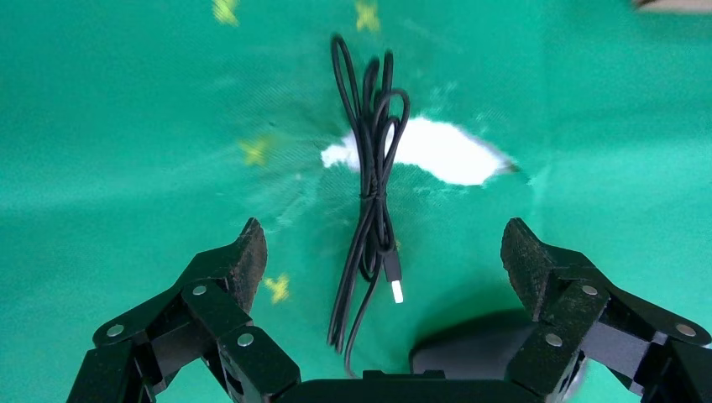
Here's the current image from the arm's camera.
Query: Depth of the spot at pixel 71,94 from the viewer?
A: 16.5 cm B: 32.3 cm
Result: A: 16.5 cm
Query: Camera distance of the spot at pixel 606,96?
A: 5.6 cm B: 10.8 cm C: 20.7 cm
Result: C: 20.7 cm
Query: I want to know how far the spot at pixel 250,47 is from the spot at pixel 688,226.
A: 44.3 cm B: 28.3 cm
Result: B: 28.3 cm
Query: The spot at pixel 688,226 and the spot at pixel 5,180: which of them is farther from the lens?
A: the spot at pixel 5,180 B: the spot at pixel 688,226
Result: B: the spot at pixel 688,226
